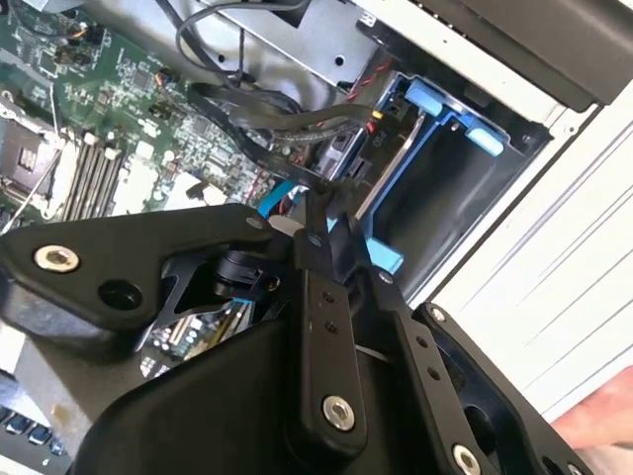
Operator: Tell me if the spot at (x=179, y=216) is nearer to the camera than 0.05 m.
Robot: No.
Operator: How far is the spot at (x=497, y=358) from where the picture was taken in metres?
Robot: 0.395
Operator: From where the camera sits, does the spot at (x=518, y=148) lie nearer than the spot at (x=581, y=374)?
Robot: Yes.
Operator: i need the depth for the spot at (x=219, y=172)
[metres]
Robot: 0.342
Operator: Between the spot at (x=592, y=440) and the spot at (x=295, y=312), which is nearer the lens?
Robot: spot at (x=295, y=312)
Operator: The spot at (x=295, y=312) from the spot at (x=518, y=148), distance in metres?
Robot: 0.140
